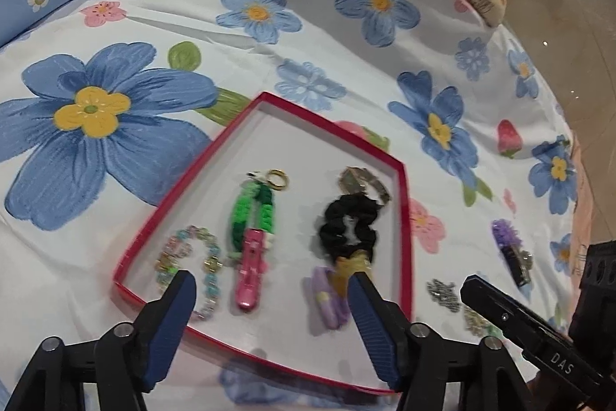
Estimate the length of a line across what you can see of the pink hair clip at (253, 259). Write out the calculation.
Actual size ≈ 6.0 cm
Edge pixels: (243, 311), (260, 229)
Size in pixels = √((260 − 243)² + (311 − 229)²) = 84 px
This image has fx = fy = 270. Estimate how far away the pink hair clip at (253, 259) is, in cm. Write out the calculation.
Distance = focal length × actual size / size in pixels = 270 × 6.0 / 84 = 19.3 cm
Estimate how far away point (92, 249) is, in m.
0.16
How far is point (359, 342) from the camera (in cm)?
19.1
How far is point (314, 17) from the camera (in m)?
0.40
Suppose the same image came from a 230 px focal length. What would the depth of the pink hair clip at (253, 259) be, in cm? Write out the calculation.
Distance = focal length × actual size / size in pixels = 230 × 6.0 / 84 = 16.4 cm
